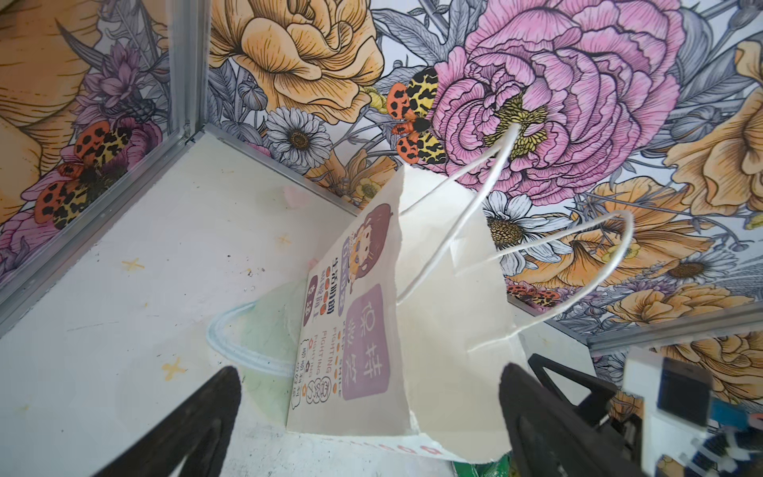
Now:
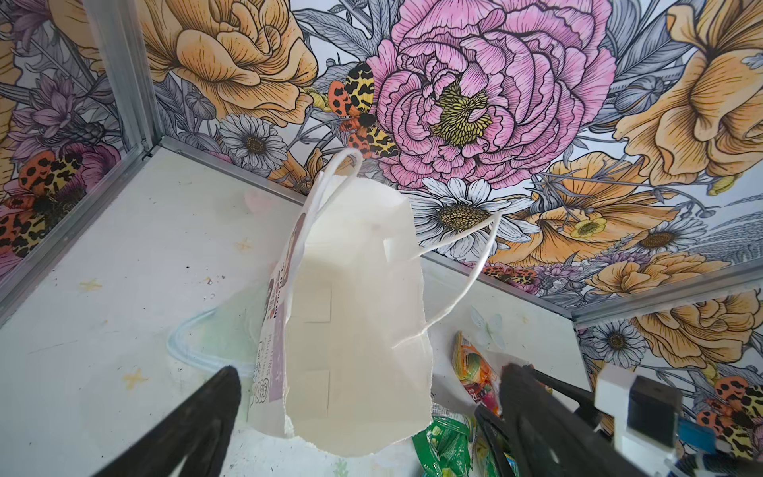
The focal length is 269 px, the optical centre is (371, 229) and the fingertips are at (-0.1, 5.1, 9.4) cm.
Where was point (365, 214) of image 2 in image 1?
[429, 213]
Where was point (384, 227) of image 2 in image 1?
[447, 228]
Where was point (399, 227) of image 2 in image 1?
[470, 228]
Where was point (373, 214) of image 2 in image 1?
[437, 214]
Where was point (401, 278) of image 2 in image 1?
[474, 279]
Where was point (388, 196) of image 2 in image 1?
[459, 196]
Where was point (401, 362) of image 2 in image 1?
[481, 366]
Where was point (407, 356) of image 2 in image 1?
[489, 360]
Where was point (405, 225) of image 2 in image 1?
[477, 226]
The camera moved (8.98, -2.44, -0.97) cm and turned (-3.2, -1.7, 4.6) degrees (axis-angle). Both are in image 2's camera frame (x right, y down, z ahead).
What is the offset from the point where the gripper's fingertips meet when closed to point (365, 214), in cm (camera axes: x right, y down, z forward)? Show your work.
Same point in image 1: (429, 213)
Lens distortion: small
Without the rotation = (429, 213) rotated by (3.2, 1.7, -4.6) degrees = (436, 193)
Parallax in x = 436 - 365 = 71 px
Pixels from centre = 436 - 371 = 65 px
Depth = (focal length * move right - pixels from centre * move ahead) / parallax = (269 * 8.98 - 65 * (-0.97)) / 71 = (2415.62 - (-63.05)) / 71 = 2478.67 / 71 = 34.9 cm
Right of the camera = (x - centre x) * depth / focal length = (365 - 371) * 34.9 / 269 = -0.8 cm
Down from the camera = (y - centre y) * depth / focal length = (214 - 229) * 34.9 / 269 = -1.9 cm
Offset = (right, down, depth) - fingertips = (-0.8, -1.9, 34.9) - (-0.1, 5.1, 9.4) = (-0.7, -7.0, 25.5) cm
Between the fingers? no
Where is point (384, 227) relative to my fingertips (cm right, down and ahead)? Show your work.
Same point in image 1: (447, 228)
Lens distortion: small
Without the rotation = (447, 228) rotated by (3.2, 1.7, -4.6) degrees = (455, 206)
Parallax in x = 455 - 384 = 71 px
Pixels from centre = 455 - 371 = 84 px
Depth = (focal length * move right - pixels from centre * move ahead) / parallax = (269 * 8.98 - 84 * (-0.97)) / 71 = (2415.62 - (-81.48)) / 71 = 2497.1 / 71 = 35.2 cm
Right of the camera = (x - centre x) * depth / focal length = (384 - 371) * 35.2 / 269 = 1.7 cm
Down from the camera = (y - centre y) * depth / focal length = (227 - 229) * 35.2 / 269 = -0.3 cm
Offset = (right, down, depth) - fingertips = (1.7, -0.3, 35.2) - (-0.1, 5.1, 9.4) = (1.8, -5.4, 25.8) cm
Between the fingers? no
